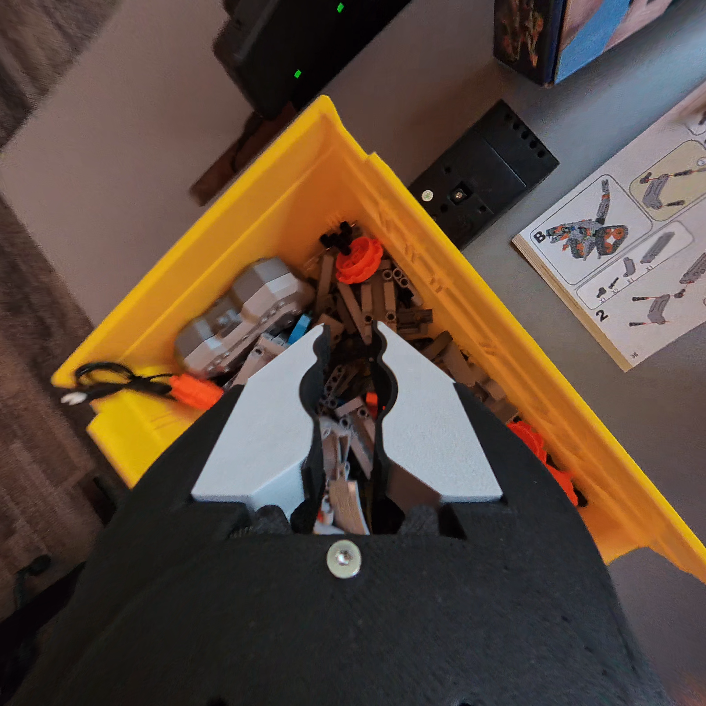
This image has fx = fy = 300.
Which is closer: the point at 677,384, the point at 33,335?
the point at 677,384
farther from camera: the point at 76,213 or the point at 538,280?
the point at 76,213
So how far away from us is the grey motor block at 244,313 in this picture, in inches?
approximately 7.5 inches
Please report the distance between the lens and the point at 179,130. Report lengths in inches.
approximately 10.0 inches
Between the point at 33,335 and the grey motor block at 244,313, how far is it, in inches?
approximately 61.2 inches
